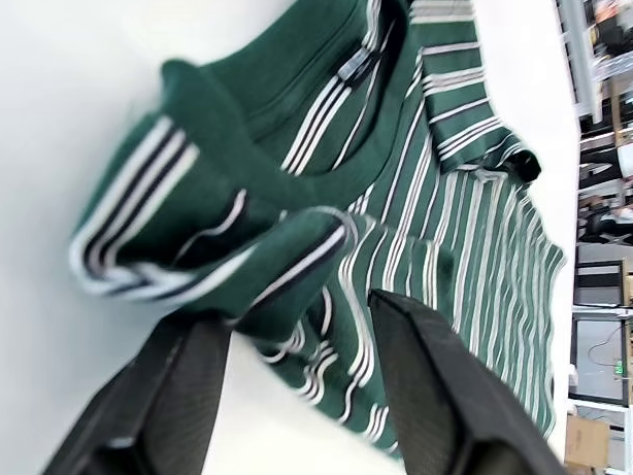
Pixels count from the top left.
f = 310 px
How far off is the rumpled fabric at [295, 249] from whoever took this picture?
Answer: 3.4 inches from the camera.
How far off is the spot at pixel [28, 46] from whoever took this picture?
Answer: 3.3 inches from the camera.
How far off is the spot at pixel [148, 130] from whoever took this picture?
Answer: 3.1 inches from the camera.
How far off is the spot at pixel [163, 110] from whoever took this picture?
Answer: 3.3 inches from the camera.
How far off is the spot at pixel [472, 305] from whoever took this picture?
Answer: 9.0 inches from the camera.
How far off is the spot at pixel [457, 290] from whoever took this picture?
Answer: 8.3 inches from the camera.
